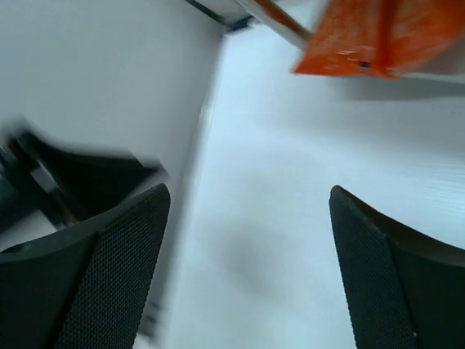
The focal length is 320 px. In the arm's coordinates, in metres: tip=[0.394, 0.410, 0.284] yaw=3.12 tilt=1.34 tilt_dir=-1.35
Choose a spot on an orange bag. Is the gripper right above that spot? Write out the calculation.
Orange bag: pixel (396, 10)
Spot straight below the gripper: (435, 238)
Gap right in the picture ≈ 0.037 m (as if seen from straight overhead; perspective puts the point's pixel left of the landing spot)
Gap up in the picture ≈ 0.182 m
Picture right, in the arm's axes = (cos(yaw), sin(yaw)) = (cos(3.12), sin(3.12)) = (-1.000, 0.022)
Picture up, in the arm's axes = (-sin(yaw), cos(yaw)) = (-0.022, -1.000)
Move = gap right × picture right + gap up × picture up = 0.037 × (-1.000, 0.022) + 0.182 × (-0.022, -1.000) = (-0.041, -0.181) m
New position = tip + move = (0.394, 0.410) + (-0.041, -0.181) = (0.353, 0.229) m
Length of the move = √((-0.041)² + (-0.181)²) = 0.186 m
Lined up (within 0.02 m)? 0.186 ≥ 0.02, so no
